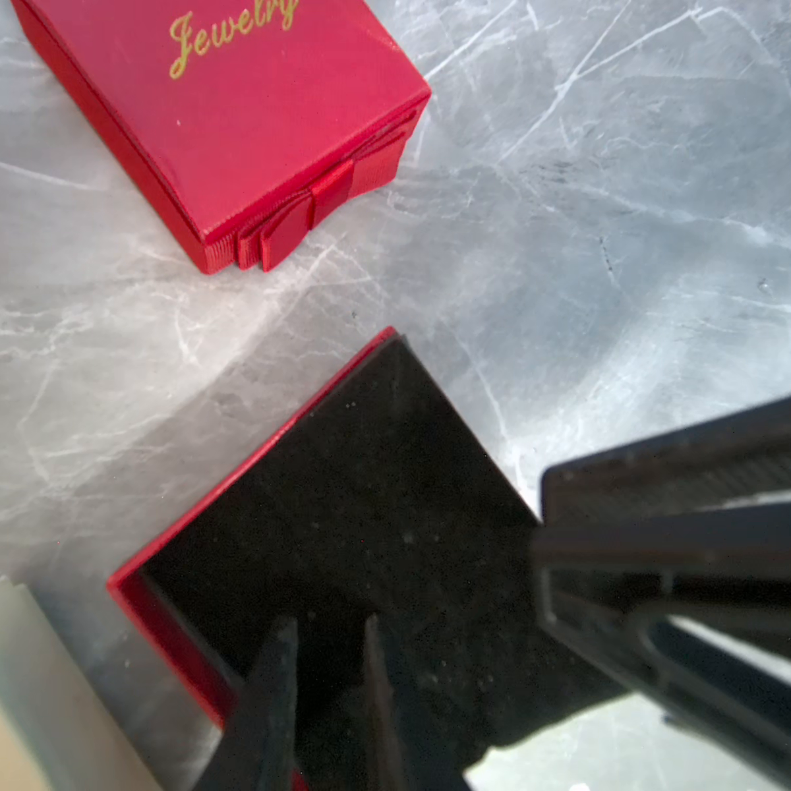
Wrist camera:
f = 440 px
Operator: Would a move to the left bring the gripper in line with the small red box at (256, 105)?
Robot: Yes
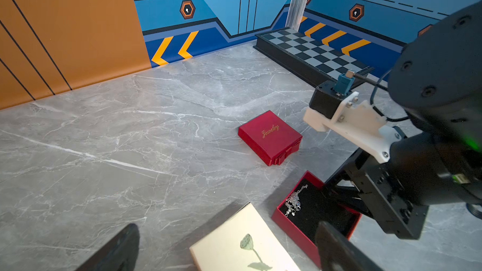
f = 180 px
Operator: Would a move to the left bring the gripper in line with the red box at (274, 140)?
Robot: No
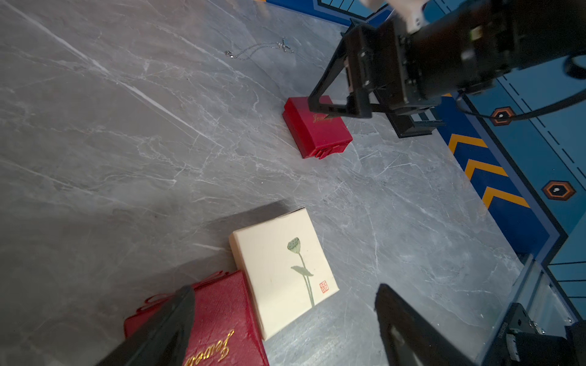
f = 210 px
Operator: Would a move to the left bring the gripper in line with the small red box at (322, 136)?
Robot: No
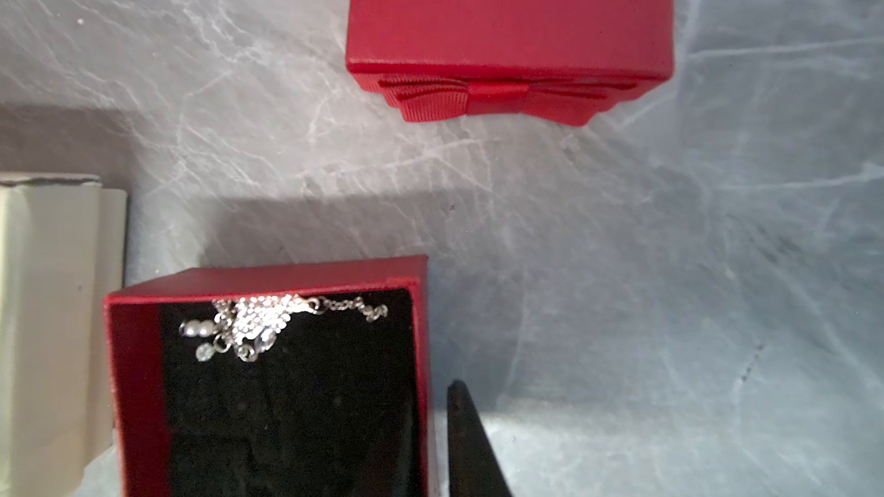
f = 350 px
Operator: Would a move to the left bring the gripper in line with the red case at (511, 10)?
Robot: No
